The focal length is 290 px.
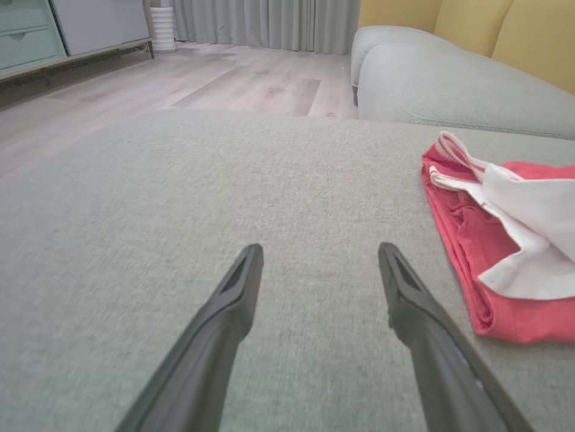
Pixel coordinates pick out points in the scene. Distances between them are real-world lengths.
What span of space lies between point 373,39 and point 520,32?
706mm

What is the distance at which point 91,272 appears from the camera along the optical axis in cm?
18.5

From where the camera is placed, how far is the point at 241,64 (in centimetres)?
256.5

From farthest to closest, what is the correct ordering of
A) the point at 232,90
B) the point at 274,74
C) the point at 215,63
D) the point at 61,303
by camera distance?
the point at 215,63 → the point at 274,74 → the point at 232,90 → the point at 61,303

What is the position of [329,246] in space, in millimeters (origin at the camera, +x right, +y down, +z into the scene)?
(28, 20, 192)

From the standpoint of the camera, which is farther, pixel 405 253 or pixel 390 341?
pixel 405 253

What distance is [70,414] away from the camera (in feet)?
0.418

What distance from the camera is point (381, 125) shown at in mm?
382

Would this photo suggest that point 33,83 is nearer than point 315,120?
No

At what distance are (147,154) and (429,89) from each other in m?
0.600

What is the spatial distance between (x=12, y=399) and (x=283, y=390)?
12.2 cm

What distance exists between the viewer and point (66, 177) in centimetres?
28.4

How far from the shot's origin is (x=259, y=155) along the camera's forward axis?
297 millimetres

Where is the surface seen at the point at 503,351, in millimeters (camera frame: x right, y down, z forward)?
(110, 69, 133)

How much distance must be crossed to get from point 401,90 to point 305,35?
3.039 meters

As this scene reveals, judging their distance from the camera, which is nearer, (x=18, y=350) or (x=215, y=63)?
(x=18, y=350)

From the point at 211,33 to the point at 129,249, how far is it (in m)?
3.881

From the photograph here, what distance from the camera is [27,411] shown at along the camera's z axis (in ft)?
0.423

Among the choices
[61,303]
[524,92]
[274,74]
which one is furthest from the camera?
[274,74]

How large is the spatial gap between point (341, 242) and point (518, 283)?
10.5 cm

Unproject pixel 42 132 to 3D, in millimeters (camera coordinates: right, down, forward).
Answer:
(-1034, -353, 1324)

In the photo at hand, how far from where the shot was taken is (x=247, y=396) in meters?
0.129

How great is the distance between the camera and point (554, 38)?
0.895 metres
